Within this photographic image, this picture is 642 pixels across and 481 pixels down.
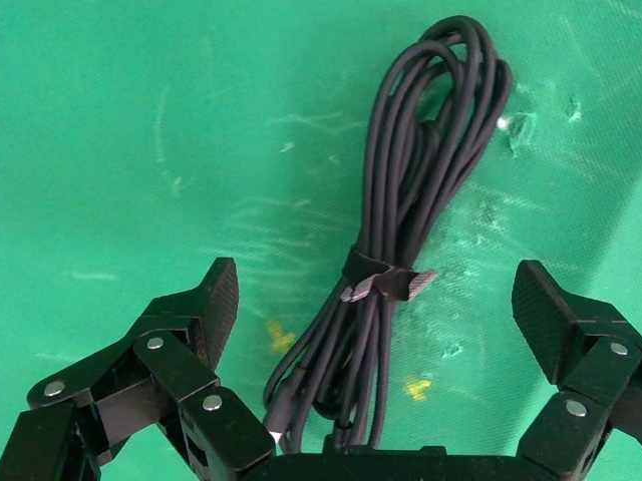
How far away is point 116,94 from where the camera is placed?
0.593 feet

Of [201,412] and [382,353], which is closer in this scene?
[201,412]

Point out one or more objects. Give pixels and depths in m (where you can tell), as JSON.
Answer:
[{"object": "small strap", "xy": [382, 283], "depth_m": 0.162}, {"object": "data cable", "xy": [418, 169]}]

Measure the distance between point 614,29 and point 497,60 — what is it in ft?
0.161

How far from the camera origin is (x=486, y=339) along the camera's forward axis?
0.605ft

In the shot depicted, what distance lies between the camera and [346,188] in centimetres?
17.8

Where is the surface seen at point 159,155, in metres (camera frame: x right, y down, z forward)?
(-0.065, -0.035, 0.183)

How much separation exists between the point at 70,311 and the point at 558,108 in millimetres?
223

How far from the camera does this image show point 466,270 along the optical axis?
0.588 feet

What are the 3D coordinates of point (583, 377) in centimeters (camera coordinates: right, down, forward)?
(5.6, 2.9, 8.8)

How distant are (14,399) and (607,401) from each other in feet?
0.796

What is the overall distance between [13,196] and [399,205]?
16.3 centimetres

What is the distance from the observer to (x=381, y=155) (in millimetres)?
157

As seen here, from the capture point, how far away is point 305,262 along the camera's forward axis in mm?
185

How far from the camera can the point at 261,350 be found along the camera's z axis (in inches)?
7.68

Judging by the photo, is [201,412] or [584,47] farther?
[584,47]

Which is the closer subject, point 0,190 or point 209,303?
point 209,303

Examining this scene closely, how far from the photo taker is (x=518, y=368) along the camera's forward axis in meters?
0.186
